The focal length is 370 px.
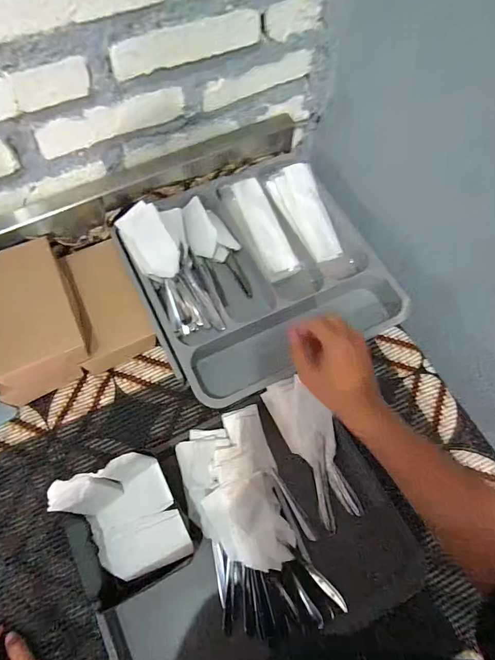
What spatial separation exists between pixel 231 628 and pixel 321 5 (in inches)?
29.89

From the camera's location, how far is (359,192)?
2.163ft

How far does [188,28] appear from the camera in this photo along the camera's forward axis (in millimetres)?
451

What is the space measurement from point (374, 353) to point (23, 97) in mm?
543

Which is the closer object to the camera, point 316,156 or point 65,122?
point 65,122

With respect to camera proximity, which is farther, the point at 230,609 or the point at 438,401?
the point at 438,401

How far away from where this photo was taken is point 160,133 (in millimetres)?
544

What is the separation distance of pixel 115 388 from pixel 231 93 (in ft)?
1.470

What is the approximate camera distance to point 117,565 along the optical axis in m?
0.397

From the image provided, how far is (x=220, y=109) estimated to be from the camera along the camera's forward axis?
56.5 centimetres

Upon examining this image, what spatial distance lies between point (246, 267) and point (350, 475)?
33.4 cm

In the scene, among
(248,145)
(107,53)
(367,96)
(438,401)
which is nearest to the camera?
(107,53)

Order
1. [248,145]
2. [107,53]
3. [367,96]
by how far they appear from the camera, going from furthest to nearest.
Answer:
[248,145]
[367,96]
[107,53]

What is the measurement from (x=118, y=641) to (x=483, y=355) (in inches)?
23.99

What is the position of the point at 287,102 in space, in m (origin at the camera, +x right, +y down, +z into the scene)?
(0.059, -0.348, 0.605)

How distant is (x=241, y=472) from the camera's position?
40.6 cm

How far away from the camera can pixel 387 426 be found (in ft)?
1.181

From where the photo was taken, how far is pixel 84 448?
469 millimetres

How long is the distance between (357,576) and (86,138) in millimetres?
642

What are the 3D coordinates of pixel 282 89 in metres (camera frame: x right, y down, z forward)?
(0.050, -0.357, 0.587)

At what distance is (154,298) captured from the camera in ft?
1.688

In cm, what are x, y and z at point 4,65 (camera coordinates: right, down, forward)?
(-25.5, -27.4, 39.3)
